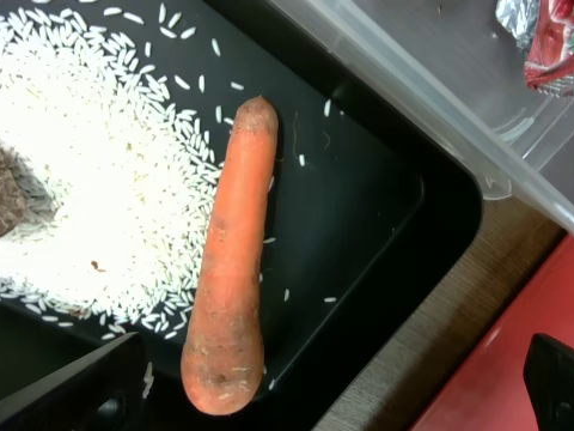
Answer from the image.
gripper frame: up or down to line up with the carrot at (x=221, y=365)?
Down.
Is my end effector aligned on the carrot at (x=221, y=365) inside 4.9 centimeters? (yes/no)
No.
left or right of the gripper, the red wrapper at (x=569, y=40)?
Right.
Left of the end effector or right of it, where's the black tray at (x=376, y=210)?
Right.
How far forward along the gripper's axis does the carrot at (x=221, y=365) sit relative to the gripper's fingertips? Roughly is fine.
5 centimeters.
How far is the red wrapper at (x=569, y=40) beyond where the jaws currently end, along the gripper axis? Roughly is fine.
10 centimeters.
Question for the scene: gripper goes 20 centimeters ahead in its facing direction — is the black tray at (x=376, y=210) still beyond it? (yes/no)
No.
